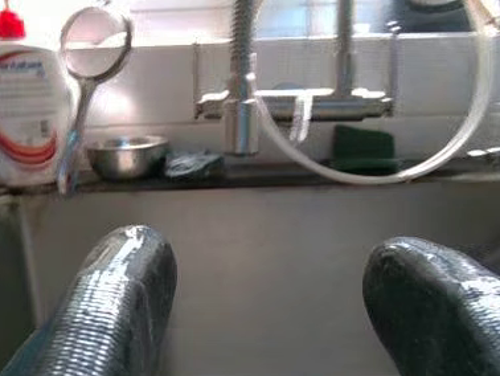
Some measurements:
From the look of it, the small steel bowl at [125, 156] is 49.8 centimetres from the camera.
The physical width of the small steel bowl at [125, 156] comes out to 7.1 centimetres.
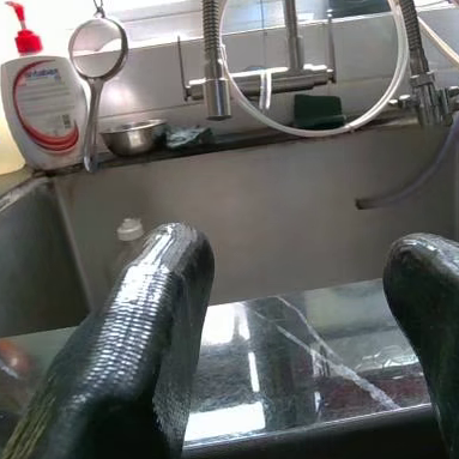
From the look of it, the small steel bowl at [132, 139] is 57.7 centimetres from the camera.
